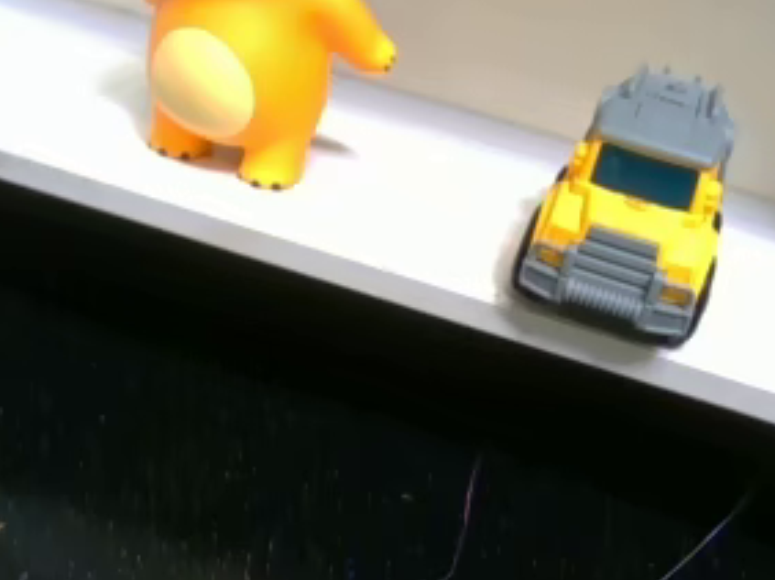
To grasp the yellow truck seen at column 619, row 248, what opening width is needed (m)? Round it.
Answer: 0.05
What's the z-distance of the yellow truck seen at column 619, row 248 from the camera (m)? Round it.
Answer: 0.27
